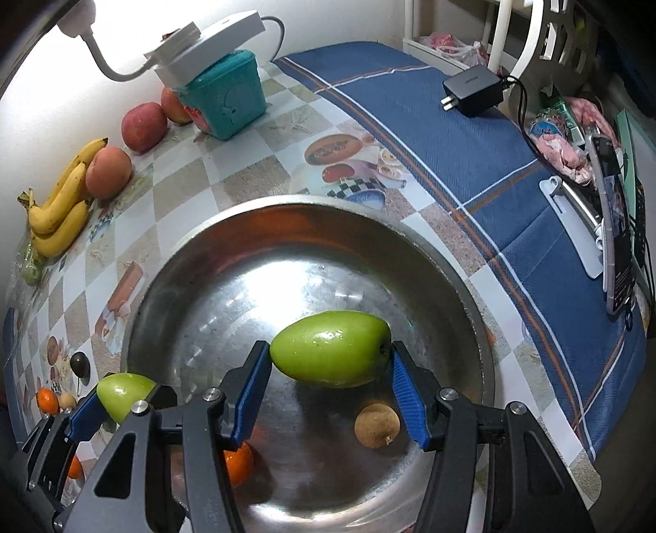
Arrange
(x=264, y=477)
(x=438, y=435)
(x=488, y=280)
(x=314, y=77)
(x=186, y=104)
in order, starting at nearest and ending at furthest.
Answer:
(x=438, y=435) → (x=264, y=477) → (x=488, y=280) → (x=186, y=104) → (x=314, y=77)

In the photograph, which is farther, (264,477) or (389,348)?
(264,477)

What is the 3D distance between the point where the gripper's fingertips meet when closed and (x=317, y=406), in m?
0.042

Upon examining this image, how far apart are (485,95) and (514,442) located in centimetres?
31.3

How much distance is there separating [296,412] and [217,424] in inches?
3.31

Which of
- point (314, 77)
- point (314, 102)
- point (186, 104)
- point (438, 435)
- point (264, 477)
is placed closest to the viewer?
point (438, 435)

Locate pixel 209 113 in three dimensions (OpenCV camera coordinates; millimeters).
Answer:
(-118, -170, 191)

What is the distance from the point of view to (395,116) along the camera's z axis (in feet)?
0.706

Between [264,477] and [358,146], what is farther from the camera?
[358,146]

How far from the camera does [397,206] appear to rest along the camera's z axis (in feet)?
0.585

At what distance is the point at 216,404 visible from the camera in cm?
7.1

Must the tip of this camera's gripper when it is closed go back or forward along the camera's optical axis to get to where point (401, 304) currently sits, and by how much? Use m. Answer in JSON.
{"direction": "forward", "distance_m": 0.023}

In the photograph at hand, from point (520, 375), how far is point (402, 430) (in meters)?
0.093

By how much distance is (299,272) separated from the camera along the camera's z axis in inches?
6.66

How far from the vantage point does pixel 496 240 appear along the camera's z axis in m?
0.162

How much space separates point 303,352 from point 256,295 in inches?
3.14

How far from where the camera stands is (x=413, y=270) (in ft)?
0.459

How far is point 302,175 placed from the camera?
19.6 cm

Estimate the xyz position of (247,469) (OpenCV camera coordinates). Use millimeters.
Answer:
(-46, 109, 111)

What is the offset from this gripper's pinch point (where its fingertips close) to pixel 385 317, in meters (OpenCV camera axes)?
(0.035, -0.014, 0.024)

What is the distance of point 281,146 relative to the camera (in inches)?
8.38

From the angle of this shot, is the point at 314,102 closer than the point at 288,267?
No

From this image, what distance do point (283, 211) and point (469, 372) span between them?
0.480ft

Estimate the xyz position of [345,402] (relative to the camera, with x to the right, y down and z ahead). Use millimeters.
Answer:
(11, 73, 140)

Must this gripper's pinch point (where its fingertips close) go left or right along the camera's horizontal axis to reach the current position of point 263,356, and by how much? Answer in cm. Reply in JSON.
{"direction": "left", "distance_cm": 2.9}

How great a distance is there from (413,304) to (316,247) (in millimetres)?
73

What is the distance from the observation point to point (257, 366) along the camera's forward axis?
98 millimetres
